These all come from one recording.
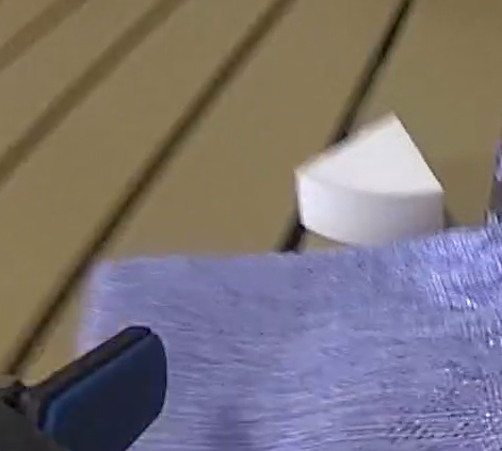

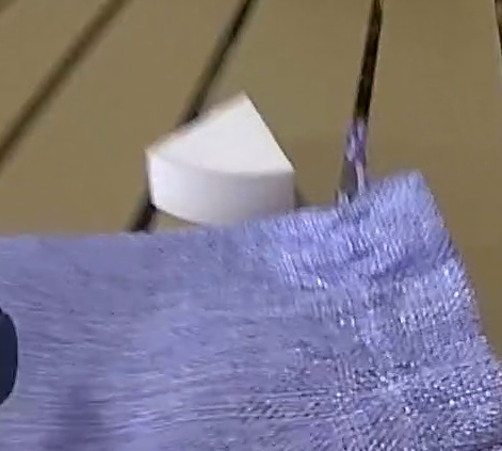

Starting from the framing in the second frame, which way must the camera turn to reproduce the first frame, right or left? left
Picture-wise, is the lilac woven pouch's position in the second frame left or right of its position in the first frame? left
